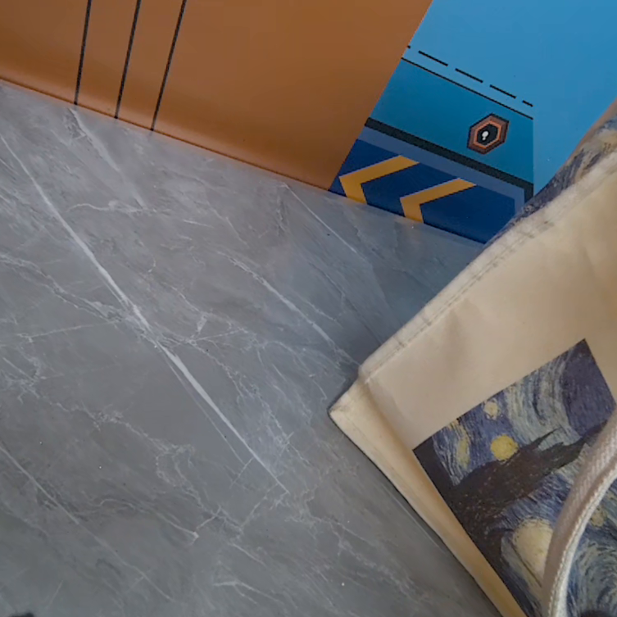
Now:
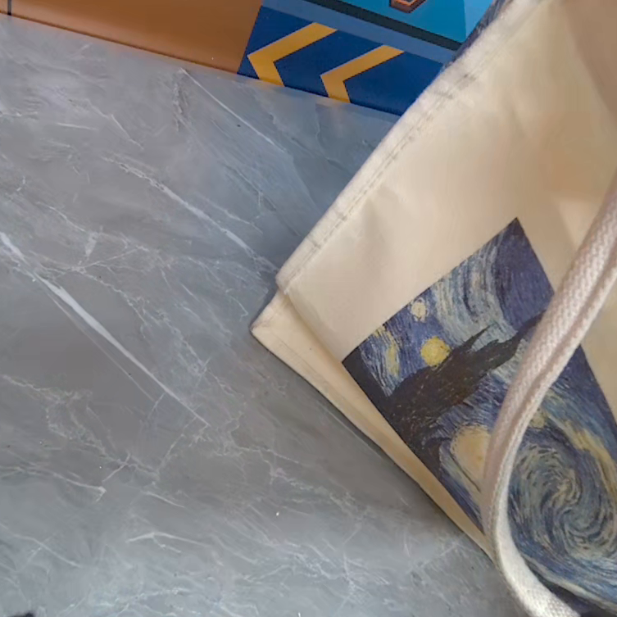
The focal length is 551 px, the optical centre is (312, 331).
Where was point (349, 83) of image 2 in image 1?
[424, 207]
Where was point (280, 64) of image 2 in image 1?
[366, 186]
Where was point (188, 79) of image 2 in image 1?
[289, 192]
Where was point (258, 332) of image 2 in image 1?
[335, 415]
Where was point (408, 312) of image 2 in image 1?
[481, 410]
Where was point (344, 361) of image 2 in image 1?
[415, 449]
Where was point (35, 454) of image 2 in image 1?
[145, 494]
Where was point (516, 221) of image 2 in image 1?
[583, 342]
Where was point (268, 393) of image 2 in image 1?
[340, 471]
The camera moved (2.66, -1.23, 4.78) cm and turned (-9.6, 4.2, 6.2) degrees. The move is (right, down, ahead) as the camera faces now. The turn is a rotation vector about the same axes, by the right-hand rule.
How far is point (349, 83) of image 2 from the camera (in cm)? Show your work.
Match in image 1: (424, 207)
Lens distortion: small, but non-square pixels can throw off triangulation
Estimated depth ≈ 59.9 cm
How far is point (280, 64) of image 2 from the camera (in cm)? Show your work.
Match in image 1: (366, 186)
Lens distortion: small, but non-square pixels can throw off triangulation
Estimated depth ≈ 56.0 cm
